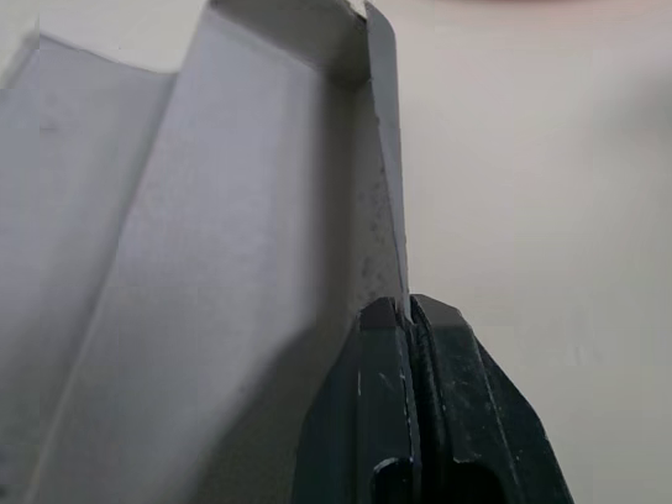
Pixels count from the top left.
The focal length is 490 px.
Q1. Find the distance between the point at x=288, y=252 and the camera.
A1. 0.114 m.

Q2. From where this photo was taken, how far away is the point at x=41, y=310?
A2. 0.090 m.

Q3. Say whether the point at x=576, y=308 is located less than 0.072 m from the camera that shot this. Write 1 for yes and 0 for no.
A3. 0

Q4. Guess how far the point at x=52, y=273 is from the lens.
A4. 0.095 m.

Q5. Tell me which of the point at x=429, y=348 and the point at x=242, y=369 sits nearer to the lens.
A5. The point at x=429, y=348.

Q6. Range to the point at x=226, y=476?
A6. 0.082 m.

